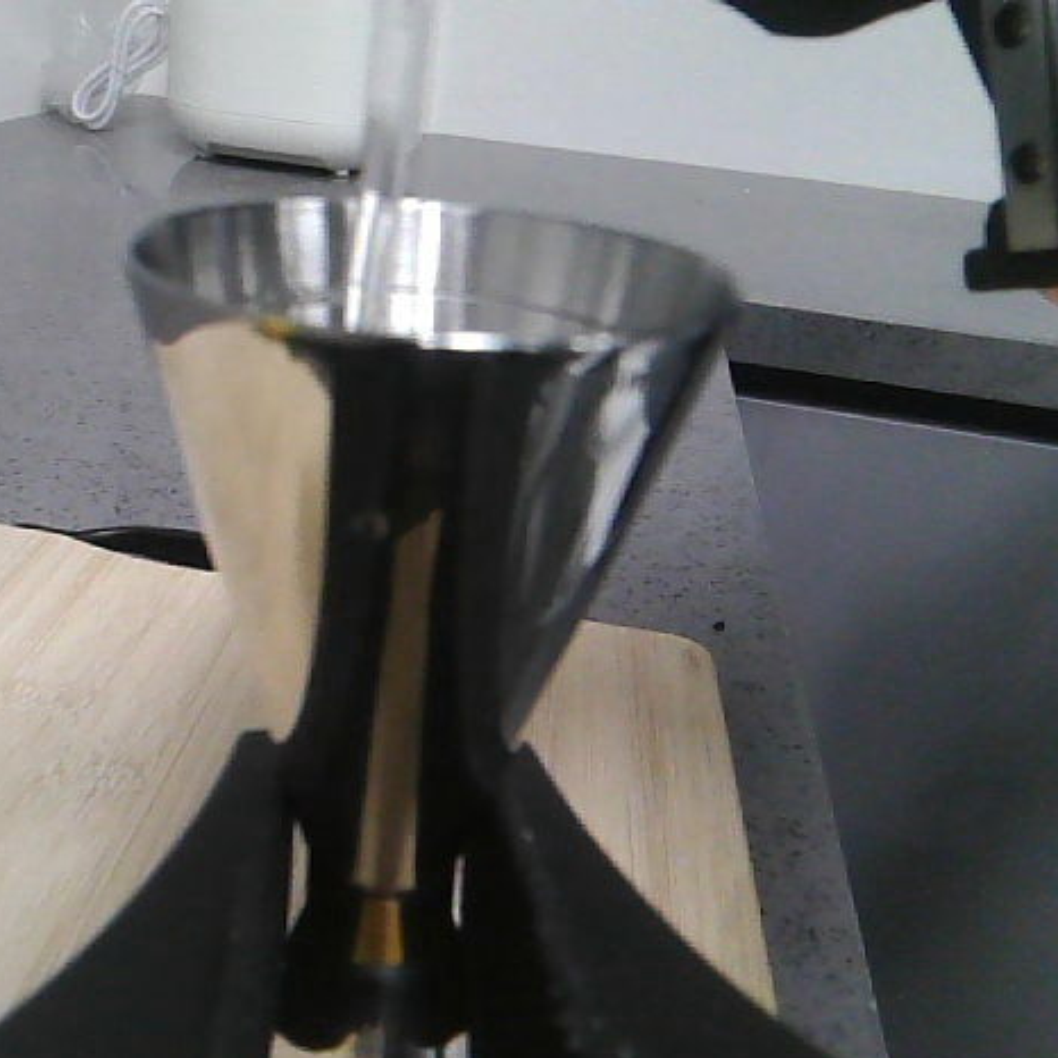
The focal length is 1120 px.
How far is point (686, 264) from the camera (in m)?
0.103
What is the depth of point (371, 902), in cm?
8.7
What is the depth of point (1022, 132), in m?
0.126
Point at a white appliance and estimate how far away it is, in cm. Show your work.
Position in the image: (266, 73)
Endpoints: (169, 76), (364, 86)
Span in the image = √((364 - 169)² + (86 - 76)²) = 195 px
Physical span ≈ 16.6 cm
Depth = focal length · physical span / span in the image = 1120 · 16.6 / 195 = 95.3 cm
